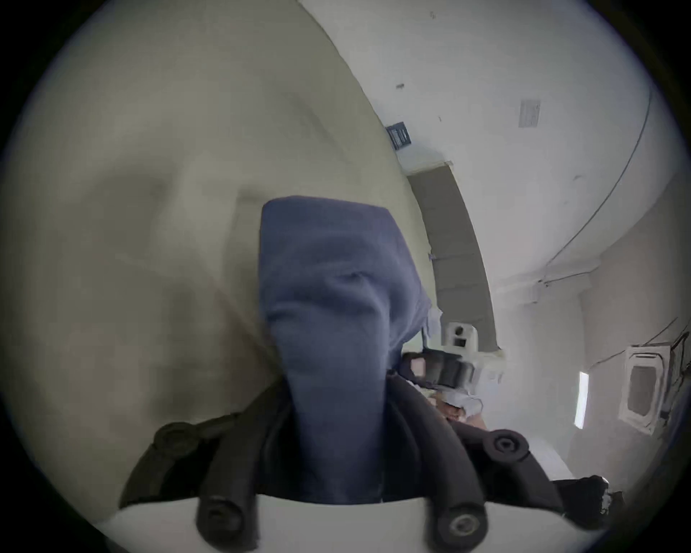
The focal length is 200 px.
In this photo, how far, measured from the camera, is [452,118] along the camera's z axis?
0.818 m

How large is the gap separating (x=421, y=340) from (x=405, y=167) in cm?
112.5

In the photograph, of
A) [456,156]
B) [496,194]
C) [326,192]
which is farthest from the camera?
[496,194]

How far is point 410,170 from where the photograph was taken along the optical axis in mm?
1202

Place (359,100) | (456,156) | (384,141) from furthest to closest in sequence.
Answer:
(456,156)
(384,141)
(359,100)

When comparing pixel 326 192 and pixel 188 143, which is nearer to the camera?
pixel 188 143

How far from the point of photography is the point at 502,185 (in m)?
1.235

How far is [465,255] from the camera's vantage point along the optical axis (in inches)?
35.89

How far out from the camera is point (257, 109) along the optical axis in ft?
0.353

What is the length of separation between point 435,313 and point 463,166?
108.3 cm

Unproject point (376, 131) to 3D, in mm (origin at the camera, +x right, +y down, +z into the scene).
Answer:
(108, -511, 591)

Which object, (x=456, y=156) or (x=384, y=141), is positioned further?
(x=456, y=156)

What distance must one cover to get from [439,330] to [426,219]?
591 mm

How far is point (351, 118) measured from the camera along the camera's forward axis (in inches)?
13.12

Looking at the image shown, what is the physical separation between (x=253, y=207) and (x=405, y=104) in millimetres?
1152

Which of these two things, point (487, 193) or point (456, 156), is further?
point (487, 193)

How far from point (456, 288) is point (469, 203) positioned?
1079mm

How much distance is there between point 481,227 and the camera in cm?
181.2

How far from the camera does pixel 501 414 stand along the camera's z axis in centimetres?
268.5

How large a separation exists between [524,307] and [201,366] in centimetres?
551.2

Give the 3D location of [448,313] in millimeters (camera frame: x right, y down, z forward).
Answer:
(479, 169, 873)

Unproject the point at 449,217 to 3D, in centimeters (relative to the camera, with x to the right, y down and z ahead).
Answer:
(56.4, -32.5, 99.7)

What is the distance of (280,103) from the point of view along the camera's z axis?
0.134 m
